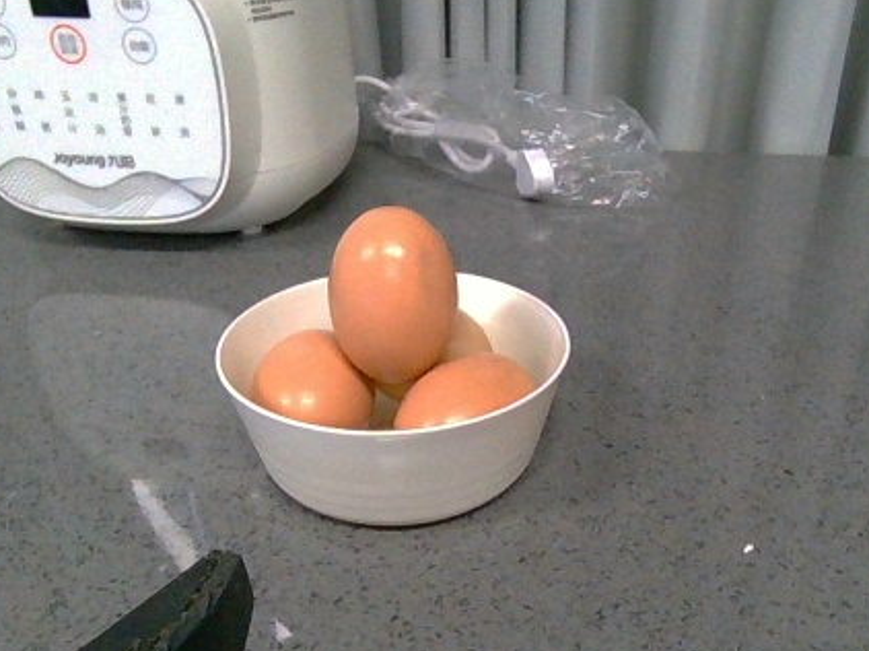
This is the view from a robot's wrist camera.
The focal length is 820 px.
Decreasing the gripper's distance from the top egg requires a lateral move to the left.
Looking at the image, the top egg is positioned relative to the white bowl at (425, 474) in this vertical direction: up.
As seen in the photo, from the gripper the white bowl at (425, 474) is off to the left.
